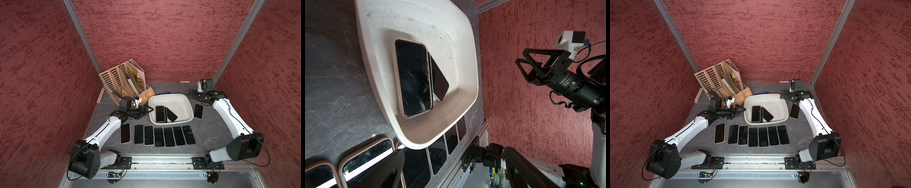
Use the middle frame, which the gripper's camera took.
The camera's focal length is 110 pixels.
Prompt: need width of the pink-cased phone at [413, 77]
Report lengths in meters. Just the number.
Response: 0.08

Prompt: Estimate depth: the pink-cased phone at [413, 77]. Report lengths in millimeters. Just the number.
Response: 232

